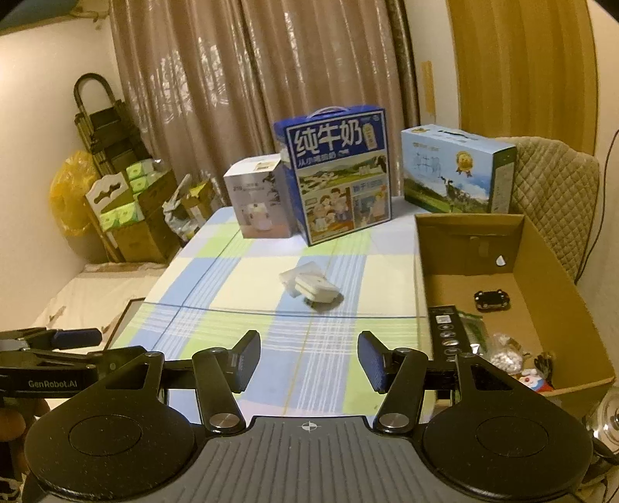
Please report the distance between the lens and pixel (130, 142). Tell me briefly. The camera is separated from pixel (130, 142) by 165.9 centimeters.
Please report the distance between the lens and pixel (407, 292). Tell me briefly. The camera is separated from pixel (407, 292) by 48.9 centimeters.
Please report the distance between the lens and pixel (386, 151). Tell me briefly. The camera is separated from pixel (386, 151) by 58.2 centimeters.
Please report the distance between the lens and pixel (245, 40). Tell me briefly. The camera is separated from pixel (245, 40) by 117.6 centimeters.
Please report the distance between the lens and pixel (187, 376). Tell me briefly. The camera is separated from pixel (187, 376) by 8.3 centimeters.
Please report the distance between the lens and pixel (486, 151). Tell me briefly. The camera is separated from pixel (486, 151) by 45.7 centimeters.
